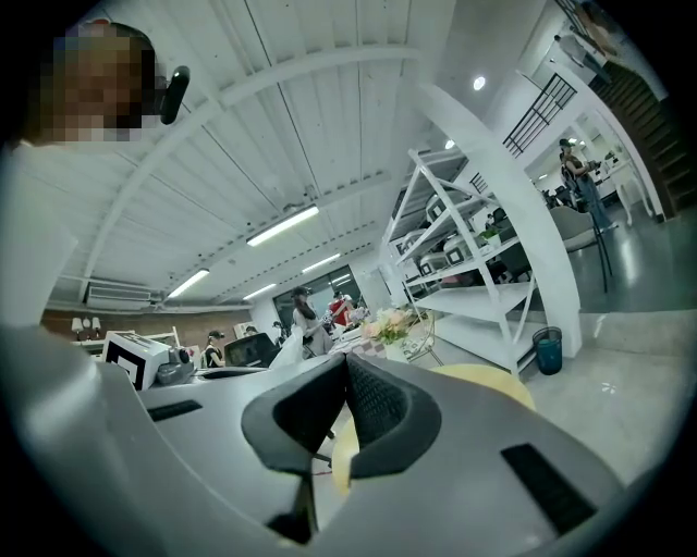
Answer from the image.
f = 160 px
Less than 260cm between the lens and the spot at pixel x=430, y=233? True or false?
True
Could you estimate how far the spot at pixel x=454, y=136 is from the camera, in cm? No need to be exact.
The spot at pixel x=454, y=136 sits about 101cm away.
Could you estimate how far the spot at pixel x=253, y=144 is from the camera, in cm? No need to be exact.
Approximately 128cm.
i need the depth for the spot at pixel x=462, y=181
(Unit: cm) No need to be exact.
It's about 537cm away.
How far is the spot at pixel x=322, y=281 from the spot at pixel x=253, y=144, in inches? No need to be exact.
It's about 157in.
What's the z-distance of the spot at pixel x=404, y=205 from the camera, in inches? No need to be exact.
Depth: 65in.
